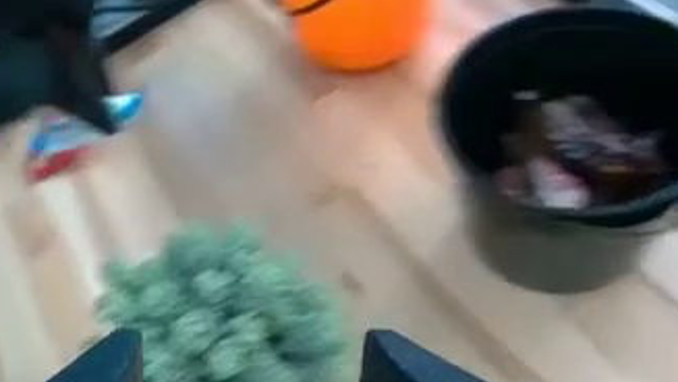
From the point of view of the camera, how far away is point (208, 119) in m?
0.595

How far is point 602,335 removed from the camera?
1.411 ft

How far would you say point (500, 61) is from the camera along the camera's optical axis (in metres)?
0.442

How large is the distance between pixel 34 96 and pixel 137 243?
0.729 feet

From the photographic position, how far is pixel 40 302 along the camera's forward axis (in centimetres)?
50.4

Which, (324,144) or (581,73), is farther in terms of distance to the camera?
(324,144)

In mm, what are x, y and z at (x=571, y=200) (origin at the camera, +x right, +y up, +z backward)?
(132, -7, -427)

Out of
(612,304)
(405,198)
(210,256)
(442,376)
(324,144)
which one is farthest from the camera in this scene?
(324,144)

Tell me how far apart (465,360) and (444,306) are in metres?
0.039

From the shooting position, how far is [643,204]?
1.138 ft

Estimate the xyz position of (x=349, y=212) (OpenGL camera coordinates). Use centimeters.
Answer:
(0.6, -1.7, -51.1)

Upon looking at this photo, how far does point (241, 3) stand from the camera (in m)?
0.682

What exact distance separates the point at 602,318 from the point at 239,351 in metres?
0.236

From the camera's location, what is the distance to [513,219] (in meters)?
0.374

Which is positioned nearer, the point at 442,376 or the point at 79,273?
the point at 442,376

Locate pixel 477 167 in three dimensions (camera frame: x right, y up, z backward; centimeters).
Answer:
(8.7, 1.4, -46.9)

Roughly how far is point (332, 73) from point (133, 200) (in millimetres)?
202

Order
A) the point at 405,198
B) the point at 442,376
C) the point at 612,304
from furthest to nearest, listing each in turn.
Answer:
the point at 405,198, the point at 612,304, the point at 442,376

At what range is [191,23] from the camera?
2.231ft

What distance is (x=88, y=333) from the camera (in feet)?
1.574

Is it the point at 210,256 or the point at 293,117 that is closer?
the point at 210,256

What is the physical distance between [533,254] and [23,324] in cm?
37.1

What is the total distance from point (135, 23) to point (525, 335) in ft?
1.552
